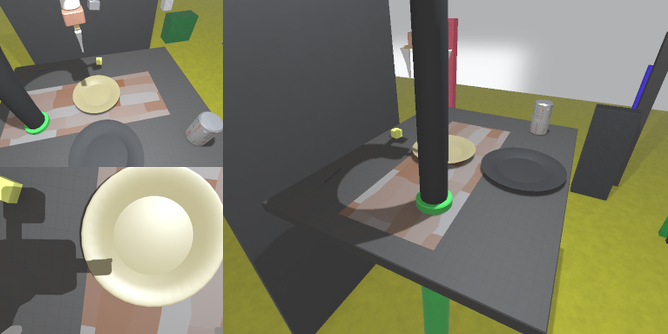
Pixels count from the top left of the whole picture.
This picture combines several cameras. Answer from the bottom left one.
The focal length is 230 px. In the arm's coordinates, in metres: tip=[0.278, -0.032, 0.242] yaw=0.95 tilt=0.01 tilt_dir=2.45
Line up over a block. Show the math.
Block: pixel (4, 189)
Where the gripper would land: (120, 246)
Offset right in the image ≈ -0.154 m
Offset up in the image ≈ 0.079 m
Image right, in the arm's axes = (cos(yaw), sin(yaw)) = (cos(0.95), sin(0.95)) = (0.582, 0.813)
Image up, in the arm's axes = (-sin(yaw), cos(yaw)) = (-0.813, 0.582)
Move = offset right × image right + offset up × image up = -0.154 × (0.582, 0.813) + 0.079 × (-0.813, 0.582) = (-0.154, -0.079) m
Goal = tip + move = (0.278, -0.032) + (-0.154, -0.079) = (0.124, -0.111) m
Length of the move = √((-0.154)² + (-0.079)²) = 0.173 m
Already lined up (within 0.02 m)? 0.173 ≥ 0.02, so no
